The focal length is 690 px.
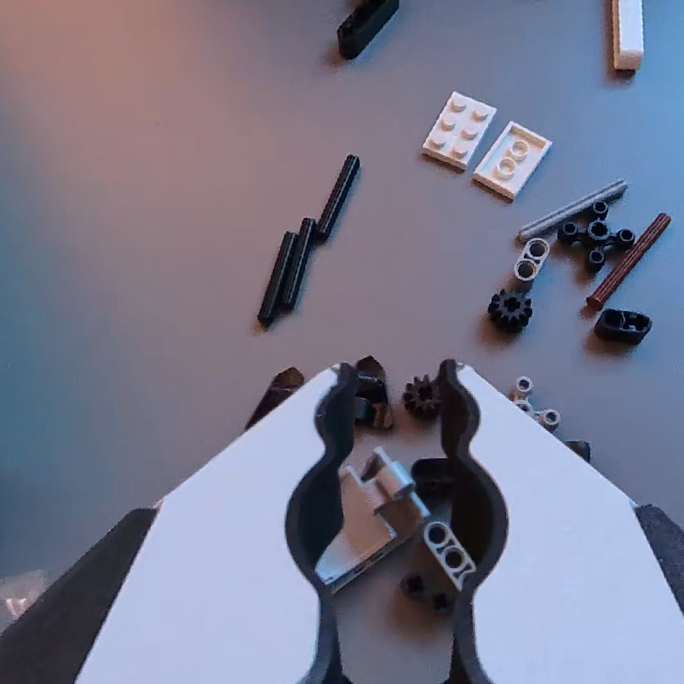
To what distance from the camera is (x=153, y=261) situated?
233 millimetres

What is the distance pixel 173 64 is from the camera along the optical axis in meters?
0.264

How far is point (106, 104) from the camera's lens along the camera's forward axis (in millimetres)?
260

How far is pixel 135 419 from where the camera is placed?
0.212 metres

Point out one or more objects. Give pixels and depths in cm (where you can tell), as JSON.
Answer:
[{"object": "black gear", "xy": [416, 397], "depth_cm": 19.6}, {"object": "white beam", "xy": [628, 20], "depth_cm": 24.3}, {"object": "light grey connector", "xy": [449, 544]}]

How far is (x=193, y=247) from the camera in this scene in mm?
234

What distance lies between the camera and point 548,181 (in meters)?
0.231

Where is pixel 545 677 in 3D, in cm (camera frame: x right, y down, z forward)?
(2.2, 3.6, 6.6)

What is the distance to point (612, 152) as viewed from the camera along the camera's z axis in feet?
0.763

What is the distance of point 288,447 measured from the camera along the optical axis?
0.108m
